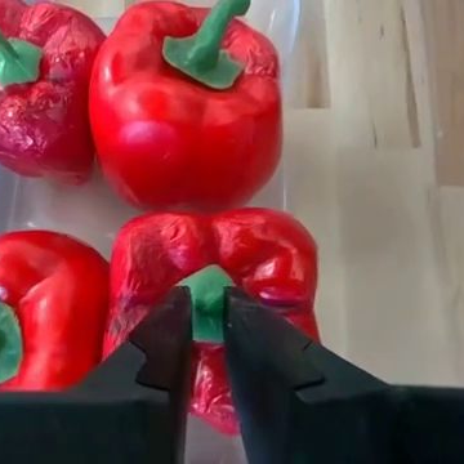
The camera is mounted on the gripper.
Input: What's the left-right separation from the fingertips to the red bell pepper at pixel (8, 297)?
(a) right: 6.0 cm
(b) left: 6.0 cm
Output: b
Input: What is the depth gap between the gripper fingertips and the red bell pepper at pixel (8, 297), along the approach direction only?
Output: 1.5 cm
